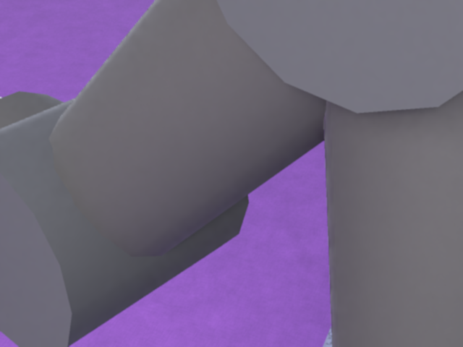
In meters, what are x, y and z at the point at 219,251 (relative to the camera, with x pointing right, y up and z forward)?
(-0.024, -0.154, 1.592)

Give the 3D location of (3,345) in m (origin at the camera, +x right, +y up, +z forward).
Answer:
(-0.386, -0.290, 1.357)

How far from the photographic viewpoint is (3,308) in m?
0.391

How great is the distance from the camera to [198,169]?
295 millimetres

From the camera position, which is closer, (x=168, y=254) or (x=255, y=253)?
(x=168, y=254)

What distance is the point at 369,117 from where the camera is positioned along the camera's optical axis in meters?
0.228

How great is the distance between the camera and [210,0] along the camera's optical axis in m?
0.252

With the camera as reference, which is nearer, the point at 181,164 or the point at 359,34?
the point at 359,34

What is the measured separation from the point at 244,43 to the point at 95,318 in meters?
0.170

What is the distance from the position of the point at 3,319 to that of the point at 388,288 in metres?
0.221

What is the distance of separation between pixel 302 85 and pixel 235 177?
8.6 cm

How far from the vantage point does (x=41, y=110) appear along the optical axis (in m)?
0.415

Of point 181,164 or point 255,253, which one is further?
point 255,253

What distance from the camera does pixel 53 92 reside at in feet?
6.990

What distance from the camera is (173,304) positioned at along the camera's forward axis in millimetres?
1457

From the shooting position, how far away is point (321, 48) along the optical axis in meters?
0.208

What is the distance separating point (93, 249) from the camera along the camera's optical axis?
13.59 inches

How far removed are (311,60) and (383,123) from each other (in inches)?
1.19

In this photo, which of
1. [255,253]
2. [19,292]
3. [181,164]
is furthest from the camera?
[255,253]

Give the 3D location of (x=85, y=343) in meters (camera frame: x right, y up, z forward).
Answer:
(-0.249, -0.290, 1.367)

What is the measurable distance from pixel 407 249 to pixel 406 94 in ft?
0.201

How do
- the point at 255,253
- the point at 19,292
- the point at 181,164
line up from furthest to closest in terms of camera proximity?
the point at 255,253, the point at 19,292, the point at 181,164
